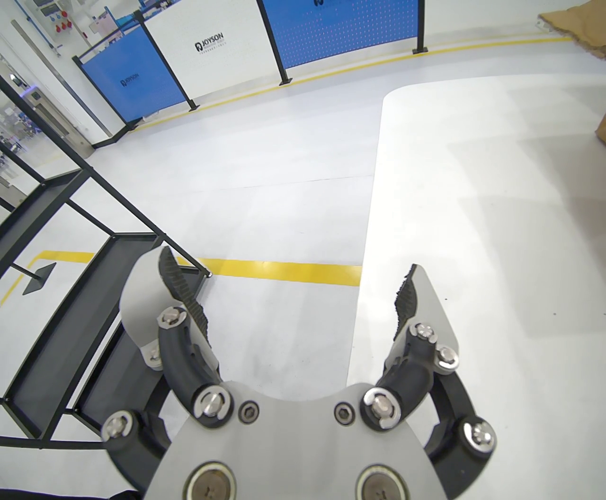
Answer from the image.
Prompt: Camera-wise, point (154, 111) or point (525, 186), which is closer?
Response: point (525, 186)

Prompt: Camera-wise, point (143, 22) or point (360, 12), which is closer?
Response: point (360, 12)

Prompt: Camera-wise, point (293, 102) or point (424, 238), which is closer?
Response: point (424, 238)

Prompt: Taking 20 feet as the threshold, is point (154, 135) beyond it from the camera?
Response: No.

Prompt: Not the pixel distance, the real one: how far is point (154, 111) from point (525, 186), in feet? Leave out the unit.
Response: 13.4

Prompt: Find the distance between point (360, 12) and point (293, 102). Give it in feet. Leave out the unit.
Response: 3.2

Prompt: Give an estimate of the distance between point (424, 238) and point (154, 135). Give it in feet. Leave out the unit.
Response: 11.4

